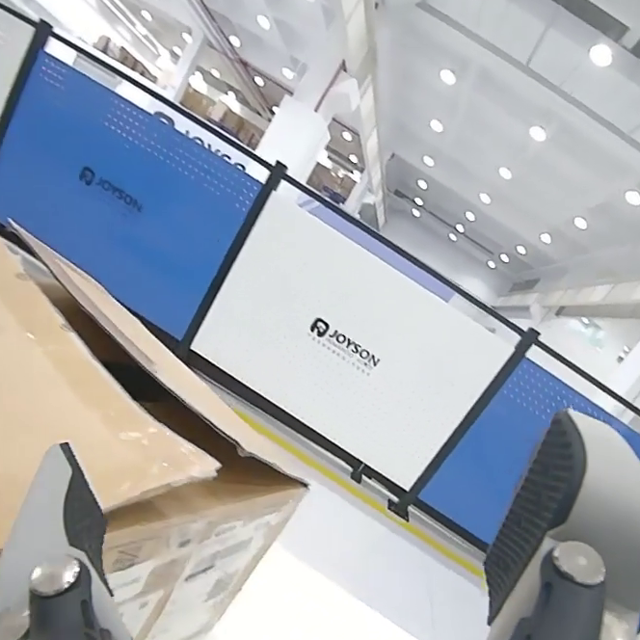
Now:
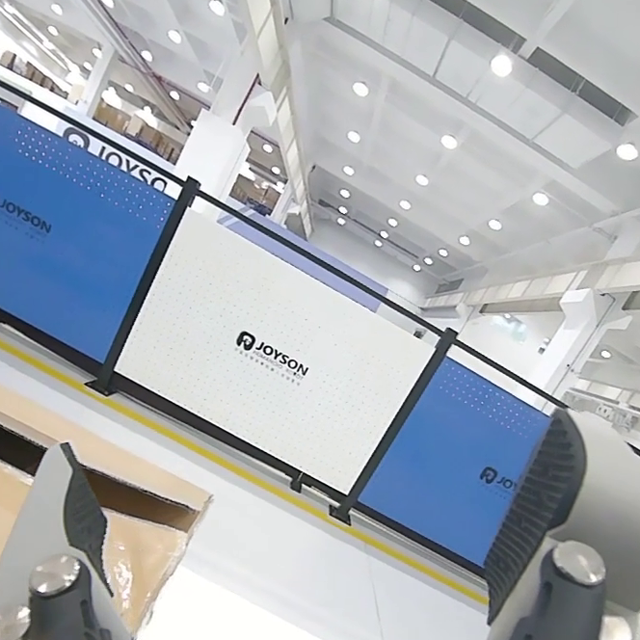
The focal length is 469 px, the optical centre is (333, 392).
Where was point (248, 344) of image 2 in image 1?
[321, 331]
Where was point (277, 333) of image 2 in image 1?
[350, 322]
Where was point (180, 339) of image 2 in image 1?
[255, 321]
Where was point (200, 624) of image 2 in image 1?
[293, 607]
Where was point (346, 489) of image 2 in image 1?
[407, 484]
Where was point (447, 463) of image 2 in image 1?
[514, 468]
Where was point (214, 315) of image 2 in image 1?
[290, 300]
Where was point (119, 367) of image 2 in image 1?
[195, 346]
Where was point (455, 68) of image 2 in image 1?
[550, 57]
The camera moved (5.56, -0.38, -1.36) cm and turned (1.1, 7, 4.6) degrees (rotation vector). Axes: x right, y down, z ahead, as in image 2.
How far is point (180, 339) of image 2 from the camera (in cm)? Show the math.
Match in image 1: (255, 321)
Lens distortion: small
With the camera's turn undone = (255, 321) rotated by (-1.1, -7, -4.6) degrees = (190, 337)
Disparity in x = 190 - 180 = 10 px
Pixels from centre = 190 - 333 = -143 px
Depth = (focal length * move right - pixels from centre * move ahead) / disparity = (469 * 5.56 - (-143) * (-1.36)) / 10 = (2607.64 - 194.48) / 10 = 2413.16 / 10 = 241.3 cm
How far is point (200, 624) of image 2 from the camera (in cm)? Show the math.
Match in image 1: (293, 607)
Lens distortion: small
With the camera's turn undone = (293, 607) rotated by (-1.1, -7, -4.6) degrees = (252, 626)
Disparity in x = 252 - 200 = 52 px
Pixels from centre = 252 - 333 = -81 px
Depth = (focal length * move right - pixels from centre * move ahead) / disparity = (469 * 5.56 - (-81) * (-1.36)) / 52 = (2607.64 - 110.16) / 52 = 2497.48 / 52 = 48.0 cm
